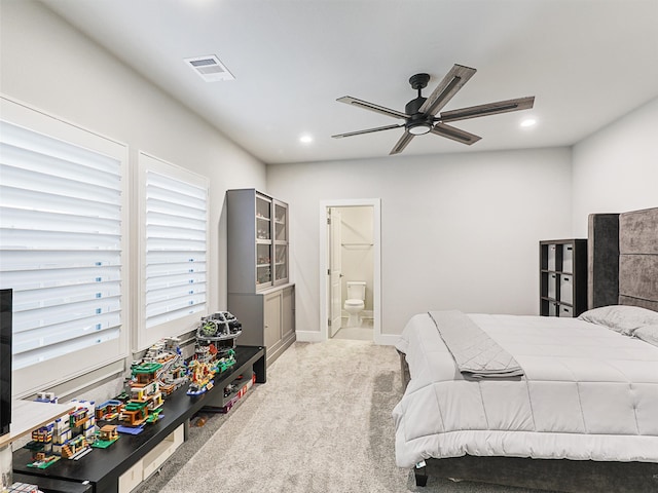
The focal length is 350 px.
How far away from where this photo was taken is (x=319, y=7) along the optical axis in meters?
1.90

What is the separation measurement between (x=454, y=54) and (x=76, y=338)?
297cm

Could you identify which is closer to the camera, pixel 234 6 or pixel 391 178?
pixel 234 6

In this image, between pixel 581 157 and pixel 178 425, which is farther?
pixel 581 157

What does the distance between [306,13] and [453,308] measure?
158 inches

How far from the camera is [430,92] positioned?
113 inches

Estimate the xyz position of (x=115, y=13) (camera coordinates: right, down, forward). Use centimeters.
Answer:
(-119, -130, 195)

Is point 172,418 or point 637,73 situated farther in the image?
point 637,73

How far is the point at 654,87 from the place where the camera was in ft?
9.45

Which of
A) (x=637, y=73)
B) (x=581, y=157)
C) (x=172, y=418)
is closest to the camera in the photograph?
(x=172, y=418)

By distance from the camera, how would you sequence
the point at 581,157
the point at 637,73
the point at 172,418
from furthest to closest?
the point at 581,157, the point at 637,73, the point at 172,418

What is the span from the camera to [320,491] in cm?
195

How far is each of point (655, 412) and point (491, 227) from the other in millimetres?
3211

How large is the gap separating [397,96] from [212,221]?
87.5 inches

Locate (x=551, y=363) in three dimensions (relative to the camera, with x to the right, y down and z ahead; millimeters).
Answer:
(1266, 664, 1984)

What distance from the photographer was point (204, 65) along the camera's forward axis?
2.47 m

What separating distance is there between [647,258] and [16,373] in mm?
4500

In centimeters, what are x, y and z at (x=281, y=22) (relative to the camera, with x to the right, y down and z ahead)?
(-28, -130, 202)

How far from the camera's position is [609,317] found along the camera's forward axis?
2.87 meters

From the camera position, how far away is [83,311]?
2.09m

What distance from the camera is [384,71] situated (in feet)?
8.46

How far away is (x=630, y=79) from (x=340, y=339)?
4.34 m

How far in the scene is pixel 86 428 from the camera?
1827mm
